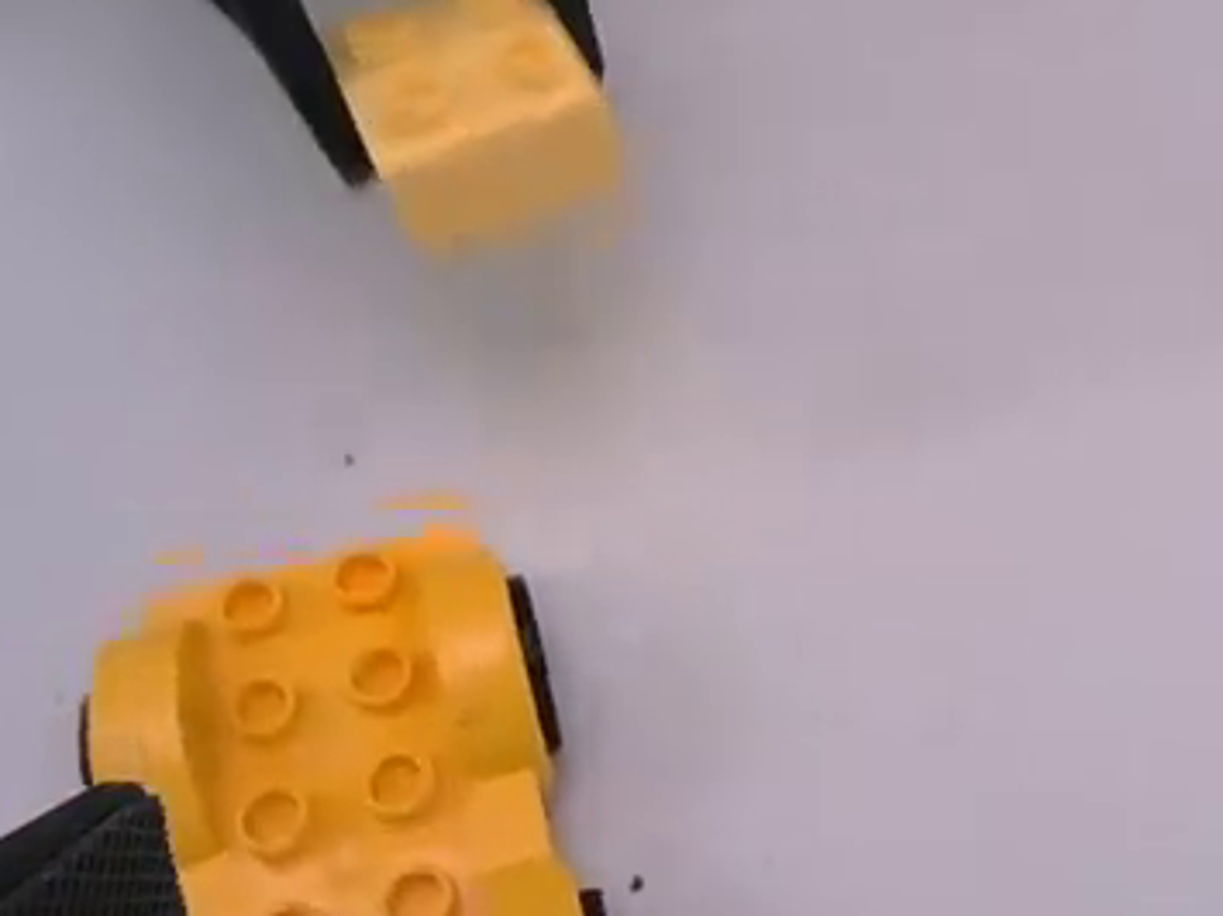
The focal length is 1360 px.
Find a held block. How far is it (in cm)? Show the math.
Pixel: (477, 111)
Edge pixels: (371, 151), (585, 65)
Size in the image = √((585 - 371)² + (151 - 65)²) = 231 px
Real size ≈ 3.2 cm
Depth = focal length · real size / size in the image = 1360 · 3.2 / 231 = 18.8 cm
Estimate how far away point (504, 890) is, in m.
0.166
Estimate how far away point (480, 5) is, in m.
0.201
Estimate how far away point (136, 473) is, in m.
0.231
